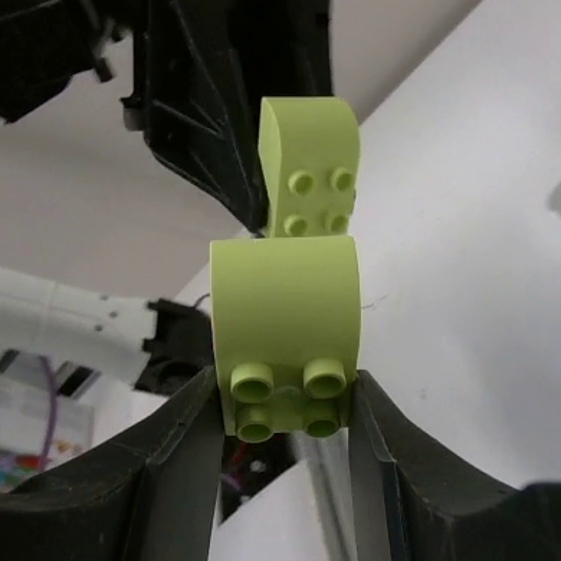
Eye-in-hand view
Determine the physical width of the pale yellow-green curved brick near (285, 294). Report lengths in centimetres. Answer in JSON.
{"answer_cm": 3.1}

Actual length of the pale yellow-green curved brick near (285, 294), please. Report lengths in centimetres. Answer in JSON.
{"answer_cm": 4.5}

